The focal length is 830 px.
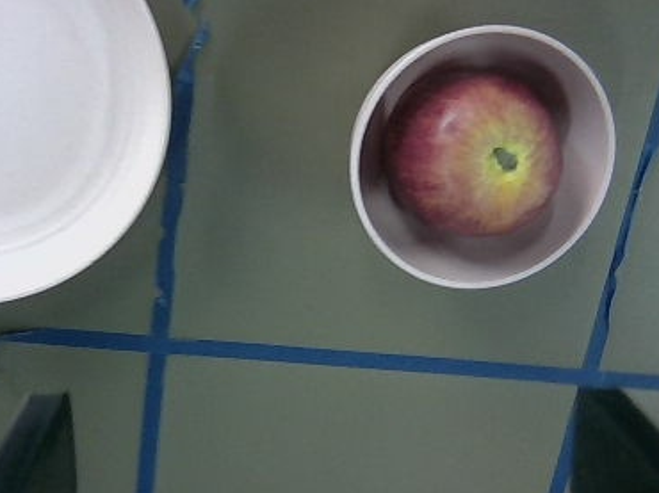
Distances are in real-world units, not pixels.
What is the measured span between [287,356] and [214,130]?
13.1 cm

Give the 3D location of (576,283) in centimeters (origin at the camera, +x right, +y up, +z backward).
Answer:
(13.3, -2.0, -46.8)

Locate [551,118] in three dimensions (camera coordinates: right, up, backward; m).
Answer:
(0.097, 0.056, -0.371)

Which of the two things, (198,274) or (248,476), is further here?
(248,476)

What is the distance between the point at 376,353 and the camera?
461 mm

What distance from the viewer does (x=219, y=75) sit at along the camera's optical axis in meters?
0.392

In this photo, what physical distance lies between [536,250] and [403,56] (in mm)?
112

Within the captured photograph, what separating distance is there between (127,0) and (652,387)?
1.190ft

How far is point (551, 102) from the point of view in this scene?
0.388 meters

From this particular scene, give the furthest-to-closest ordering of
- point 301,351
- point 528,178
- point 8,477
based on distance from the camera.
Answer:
point 301,351 > point 528,178 > point 8,477

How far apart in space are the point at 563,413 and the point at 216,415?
0.200 meters

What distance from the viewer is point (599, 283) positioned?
0.470 metres

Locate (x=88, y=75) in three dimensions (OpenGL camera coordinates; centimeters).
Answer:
(-11.2, 7.9, -37.6)

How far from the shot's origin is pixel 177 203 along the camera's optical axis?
41.0 cm

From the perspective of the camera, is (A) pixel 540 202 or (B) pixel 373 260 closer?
(A) pixel 540 202

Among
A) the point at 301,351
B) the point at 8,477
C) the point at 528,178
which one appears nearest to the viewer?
the point at 8,477

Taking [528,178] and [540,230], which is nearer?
[528,178]

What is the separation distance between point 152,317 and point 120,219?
70 millimetres

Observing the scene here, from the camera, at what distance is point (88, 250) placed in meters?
0.384

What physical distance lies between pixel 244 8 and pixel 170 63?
1.72 inches

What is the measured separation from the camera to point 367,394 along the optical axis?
46.9cm

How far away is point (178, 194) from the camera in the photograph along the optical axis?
40.9 centimetres

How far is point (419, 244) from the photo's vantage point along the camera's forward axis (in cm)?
39.8
